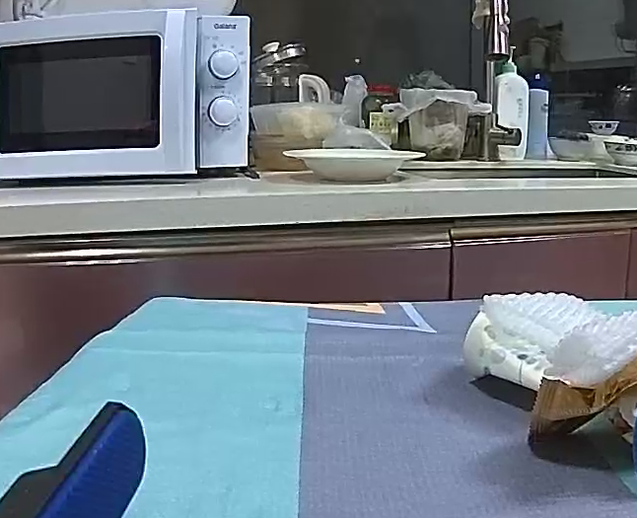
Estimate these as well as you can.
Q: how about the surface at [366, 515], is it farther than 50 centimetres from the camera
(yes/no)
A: no
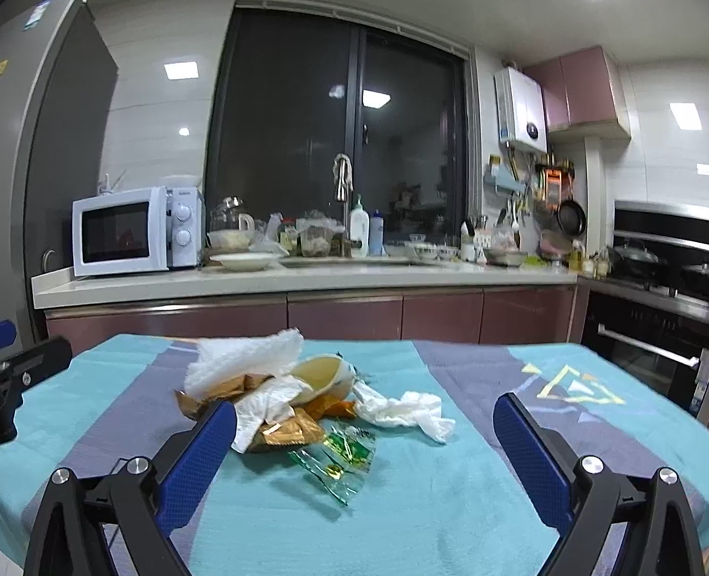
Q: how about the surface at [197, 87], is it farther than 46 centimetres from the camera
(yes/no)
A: yes
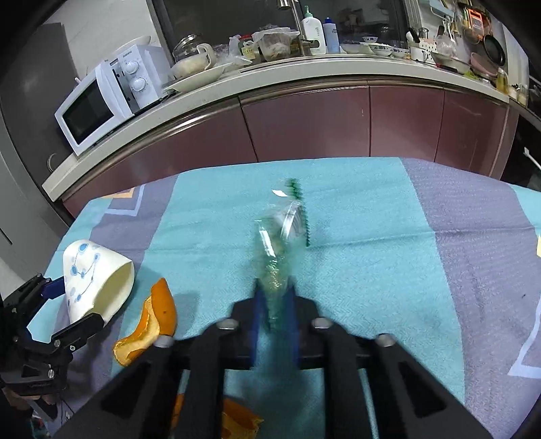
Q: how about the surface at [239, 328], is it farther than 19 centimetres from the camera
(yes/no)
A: no
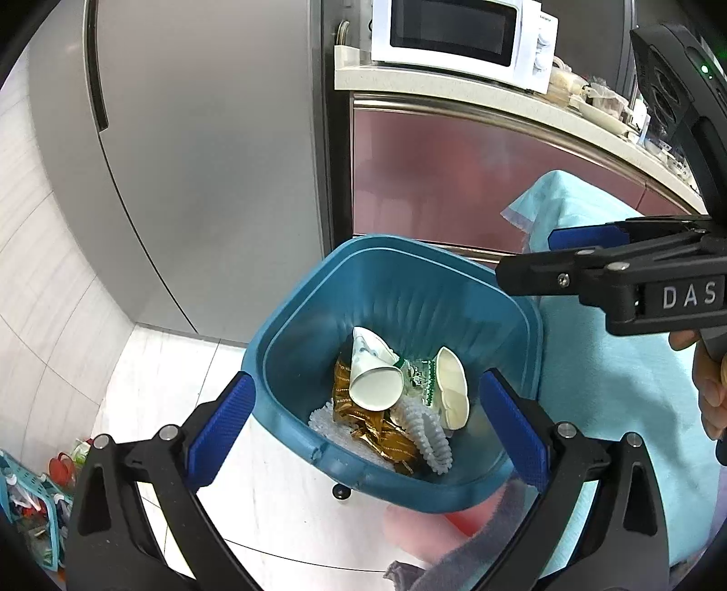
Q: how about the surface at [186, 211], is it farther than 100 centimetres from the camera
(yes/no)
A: no
